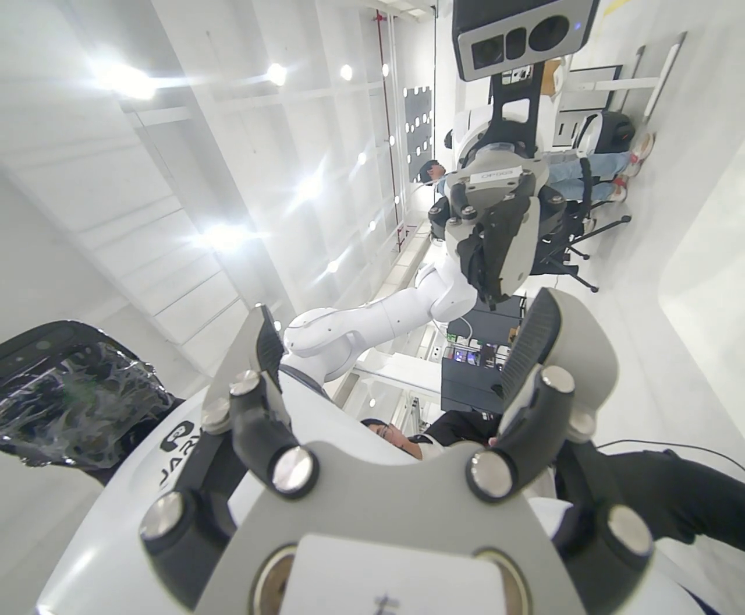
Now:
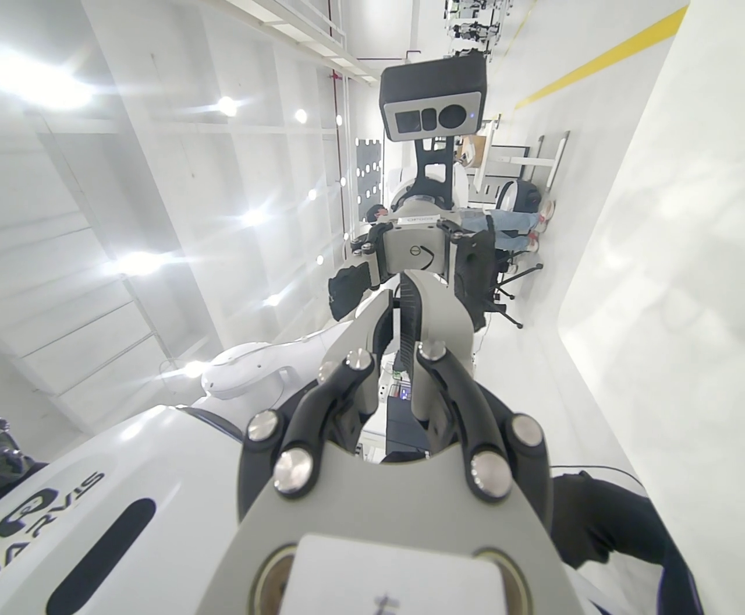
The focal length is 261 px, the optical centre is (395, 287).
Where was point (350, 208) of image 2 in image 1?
[400, 169]
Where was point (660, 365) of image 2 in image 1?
out of view
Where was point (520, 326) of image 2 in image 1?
[595, 289]
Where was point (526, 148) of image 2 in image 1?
[617, 67]
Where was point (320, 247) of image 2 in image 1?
[372, 213]
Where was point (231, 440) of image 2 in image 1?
[313, 393]
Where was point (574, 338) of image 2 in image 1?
[682, 307]
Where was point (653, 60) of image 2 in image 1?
out of view
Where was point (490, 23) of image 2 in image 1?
out of view
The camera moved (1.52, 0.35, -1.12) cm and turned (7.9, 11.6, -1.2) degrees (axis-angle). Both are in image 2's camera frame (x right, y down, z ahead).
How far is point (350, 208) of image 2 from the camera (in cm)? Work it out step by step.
Same point in image 1: (400, 169)
Lens distortion: small
Corrected for the turn = (400, 169) rotated by (-7.9, -11.6, 1.2) degrees = (350, 208)
Shift in x = 350 - 350 = 0 px, too small to triangulate
Depth by eye ≈ 686.7 cm
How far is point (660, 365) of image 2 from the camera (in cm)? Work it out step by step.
Same point in image 1: out of view, so can't triangulate
Depth by eye ≈ 26.1 cm
